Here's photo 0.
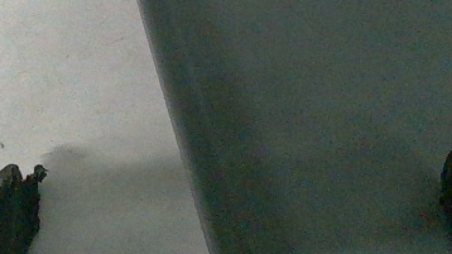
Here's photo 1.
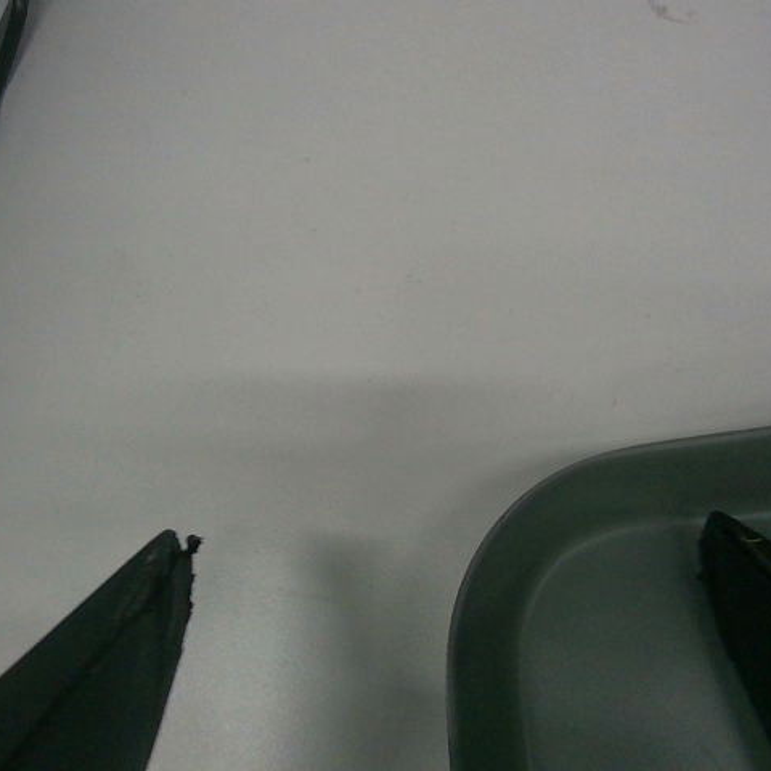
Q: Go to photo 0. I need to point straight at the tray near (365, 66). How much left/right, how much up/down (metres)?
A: 0.035 to the right; 0.008 up
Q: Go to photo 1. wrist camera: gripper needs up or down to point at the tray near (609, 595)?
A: down
